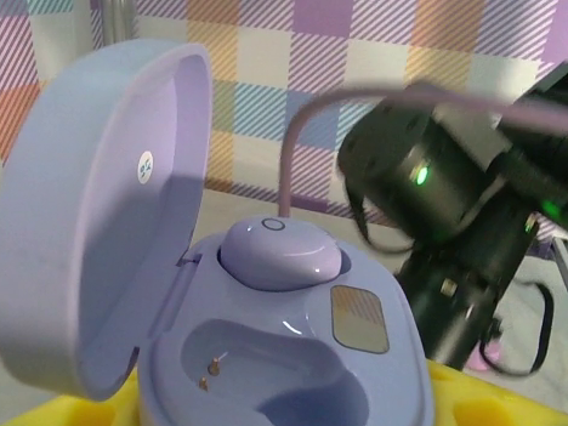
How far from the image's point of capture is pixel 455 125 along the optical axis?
0.736ft

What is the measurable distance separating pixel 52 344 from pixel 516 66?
0.727 m

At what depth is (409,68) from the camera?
692 mm

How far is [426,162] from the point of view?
220 millimetres

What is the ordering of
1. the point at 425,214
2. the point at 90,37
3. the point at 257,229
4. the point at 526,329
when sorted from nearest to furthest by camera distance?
the point at 257,229, the point at 425,214, the point at 526,329, the point at 90,37

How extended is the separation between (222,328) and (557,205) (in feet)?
0.733

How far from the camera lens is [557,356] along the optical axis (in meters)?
0.488

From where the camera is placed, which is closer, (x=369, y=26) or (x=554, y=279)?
(x=554, y=279)

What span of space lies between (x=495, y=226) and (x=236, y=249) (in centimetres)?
21.5

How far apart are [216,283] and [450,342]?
205 mm

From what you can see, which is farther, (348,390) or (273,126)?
(273,126)

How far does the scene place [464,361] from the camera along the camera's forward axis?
0.253 metres

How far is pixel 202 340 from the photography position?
6.7 centimetres

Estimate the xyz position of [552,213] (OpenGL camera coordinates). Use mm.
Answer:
(138, 0, -243)

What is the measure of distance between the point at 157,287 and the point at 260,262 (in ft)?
0.063

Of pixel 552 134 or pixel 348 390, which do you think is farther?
pixel 552 134

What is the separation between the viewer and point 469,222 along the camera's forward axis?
0.795 ft

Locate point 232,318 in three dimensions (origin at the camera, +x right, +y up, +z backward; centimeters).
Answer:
(-0.7, -1.5, -6.9)

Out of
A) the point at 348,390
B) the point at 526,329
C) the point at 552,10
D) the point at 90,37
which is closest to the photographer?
the point at 348,390

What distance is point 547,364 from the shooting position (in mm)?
475

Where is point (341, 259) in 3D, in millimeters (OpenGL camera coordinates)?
(10, -8, -85)

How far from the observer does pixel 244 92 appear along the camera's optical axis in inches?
30.72

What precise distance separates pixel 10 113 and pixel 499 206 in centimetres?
62.0
